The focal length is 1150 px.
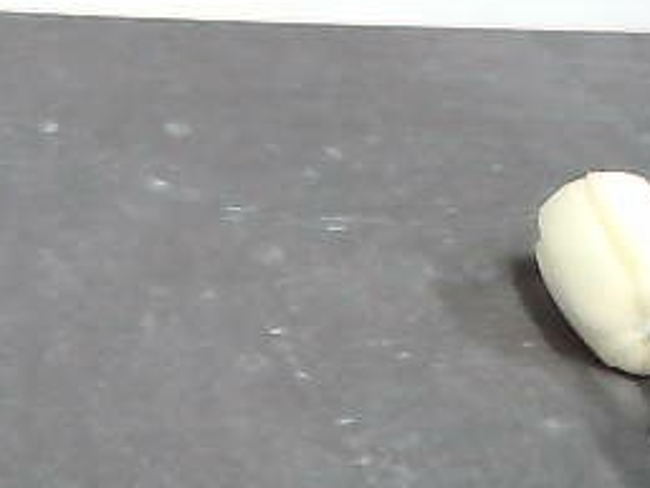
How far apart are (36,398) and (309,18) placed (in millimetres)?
467

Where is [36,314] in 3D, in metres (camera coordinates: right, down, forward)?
(-0.105, 0.025, 0.413)

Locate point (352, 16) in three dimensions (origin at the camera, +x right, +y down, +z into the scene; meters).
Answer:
(0.017, -0.148, 0.787)

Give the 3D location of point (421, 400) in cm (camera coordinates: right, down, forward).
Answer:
(3.3, 5.4, 39.5)

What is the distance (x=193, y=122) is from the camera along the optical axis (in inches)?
23.81

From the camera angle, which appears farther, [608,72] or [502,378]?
[608,72]

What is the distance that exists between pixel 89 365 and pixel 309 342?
0.083m

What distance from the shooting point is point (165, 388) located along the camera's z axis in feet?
1.251

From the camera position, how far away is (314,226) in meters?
0.512

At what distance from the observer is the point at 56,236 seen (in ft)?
1.543

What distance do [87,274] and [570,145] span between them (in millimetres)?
298

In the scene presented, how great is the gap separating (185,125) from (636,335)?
0.902 ft

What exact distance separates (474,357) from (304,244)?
102 mm

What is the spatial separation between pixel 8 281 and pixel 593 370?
0.220 meters

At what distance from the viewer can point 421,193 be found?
1.830 ft

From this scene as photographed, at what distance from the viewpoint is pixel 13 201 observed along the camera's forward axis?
0.495 meters

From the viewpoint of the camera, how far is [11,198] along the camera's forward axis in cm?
49.7

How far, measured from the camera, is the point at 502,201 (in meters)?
0.560

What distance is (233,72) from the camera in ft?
2.234
